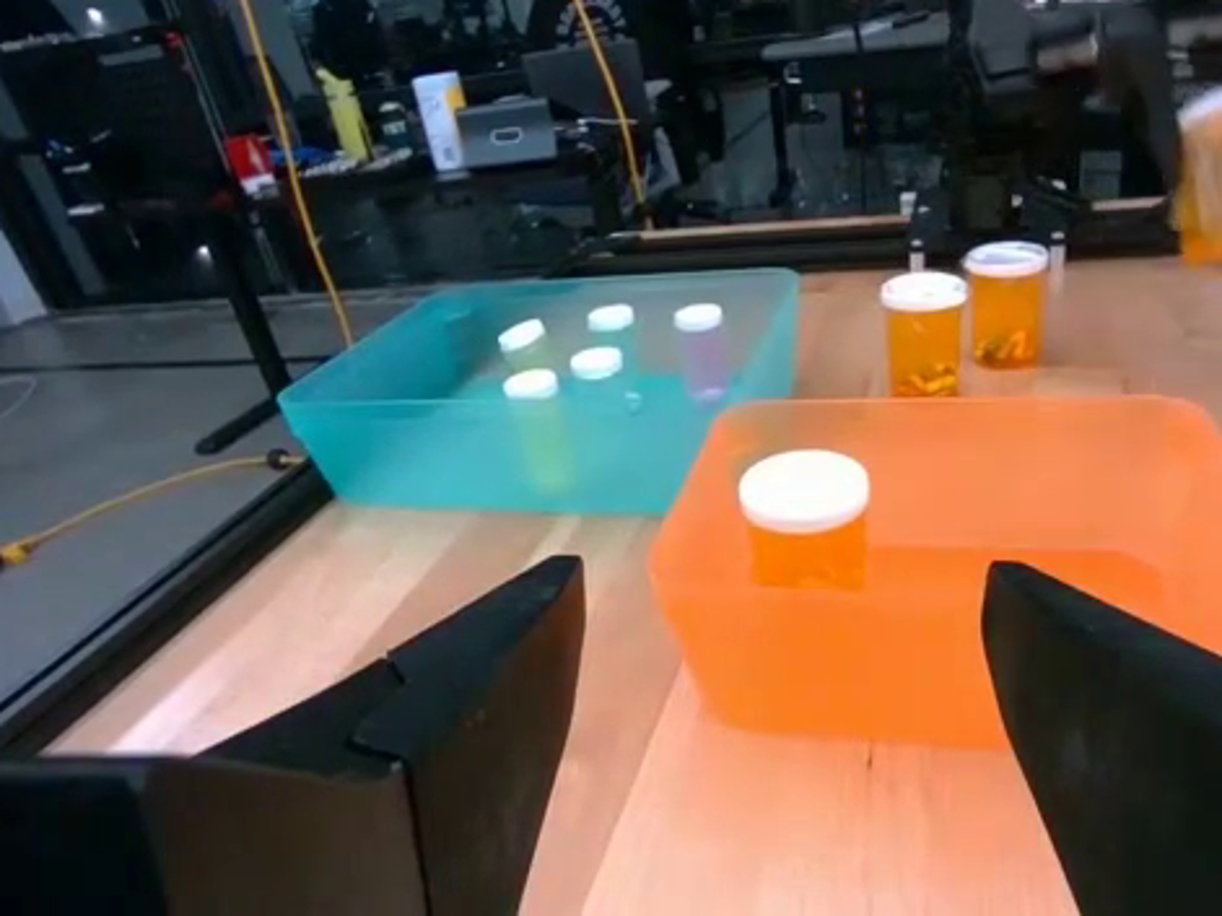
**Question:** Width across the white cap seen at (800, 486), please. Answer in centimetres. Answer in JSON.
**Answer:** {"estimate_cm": 4.5}

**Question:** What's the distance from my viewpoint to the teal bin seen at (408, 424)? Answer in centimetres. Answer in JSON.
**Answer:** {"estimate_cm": 42.4}

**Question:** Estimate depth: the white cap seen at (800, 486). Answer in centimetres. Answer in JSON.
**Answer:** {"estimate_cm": 29.9}

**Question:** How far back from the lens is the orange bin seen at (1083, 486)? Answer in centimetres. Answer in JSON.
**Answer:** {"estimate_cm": 33.9}

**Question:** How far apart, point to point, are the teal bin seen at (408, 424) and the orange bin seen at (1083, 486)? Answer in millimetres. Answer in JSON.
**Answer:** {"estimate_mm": 317}

